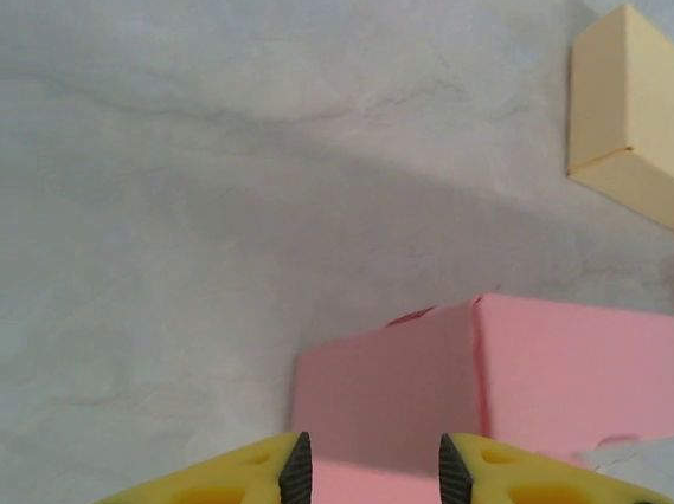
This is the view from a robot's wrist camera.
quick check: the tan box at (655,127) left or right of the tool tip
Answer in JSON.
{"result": "right"}
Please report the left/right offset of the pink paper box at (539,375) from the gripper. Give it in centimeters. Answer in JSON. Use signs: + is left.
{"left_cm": -4.2}
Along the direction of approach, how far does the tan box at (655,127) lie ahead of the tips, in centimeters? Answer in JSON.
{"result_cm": 23.3}
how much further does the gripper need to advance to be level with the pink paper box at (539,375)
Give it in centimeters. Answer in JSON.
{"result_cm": 2.7}
